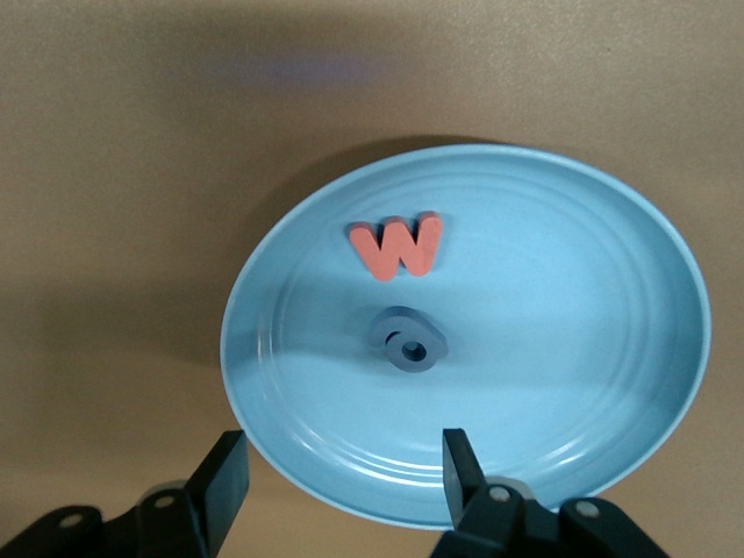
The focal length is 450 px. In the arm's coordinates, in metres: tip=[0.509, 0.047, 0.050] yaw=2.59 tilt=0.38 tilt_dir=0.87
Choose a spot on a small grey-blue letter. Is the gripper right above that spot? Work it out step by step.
Small grey-blue letter: at (409, 342)
Where the gripper would land: (356, 357)
Error right in the picture ≈ 0.024 m
Error up in the picture ≈ 0.011 m
Picture right, in the arm's axes = (cos(yaw), sin(yaw)) = (cos(2.59), sin(2.59)) = (-0.852, 0.524)
Picture up, in the arm's axes = (-sin(yaw), cos(yaw)) = (-0.524, -0.852)
Move = error right · picture right + error up · picture up = 0.024 · (-0.852, 0.524) + 0.011 · (-0.524, -0.852) = (-0.026, 0.003) m
Target = tip + move = (0.509, 0.047) + (-0.026, 0.003) = (0.483, 0.050) m
Length of the move = √((-0.026)² + 0.003²) = 0.026 m
Lined up (within 0.02 m)? 0.026 ≥ 0.02, so no
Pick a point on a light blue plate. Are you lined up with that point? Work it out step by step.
Light blue plate: at (558, 385)
Where the gripper would land: (356, 357)
Error right in the picture ≈ 0.095 m
Error up in the picture ≈ -0.013 m
Picture right, in the arm's axes = (cos(yaw), sin(yaw)) = (cos(2.59), sin(2.59)) = (-0.852, 0.524)
Picture up, in the arm's axes = (-sin(yaw), cos(yaw)) = (-0.524, -0.852)
Move = error right · picture right + error up · picture up = 0.095 · (-0.852, 0.524) + (-0.013) · (-0.524, -0.852) = (-0.074, 0.061) m
Target = tip + move = (0.509, 0.047) + (-0.074, 0.061) = (0.435, 0.108) m
Length of the move = √((-0.074)² + 0.061²) = 0.096 m
Lined up (within 0.02 m)? 0.096 ≥ 0.02, so no
